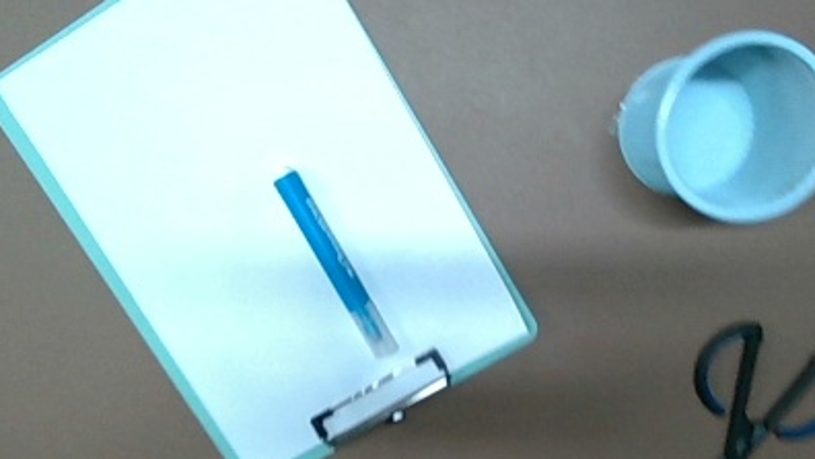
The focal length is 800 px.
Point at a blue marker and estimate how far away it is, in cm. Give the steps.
Position in the image: (291, 186)
Opposite edges: (284, 176), (388, 354)
Size in pixels = √((388 − 284)² + (354 − 176)²) = 206 px
Actual size ≈ 12.8 cm
Depth = focal length × actual size / size in pixels = 800 × 12.8 / 206 = 49.7 cm
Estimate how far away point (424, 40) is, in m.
0.474
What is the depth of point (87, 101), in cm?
48.5
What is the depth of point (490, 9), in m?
0.470
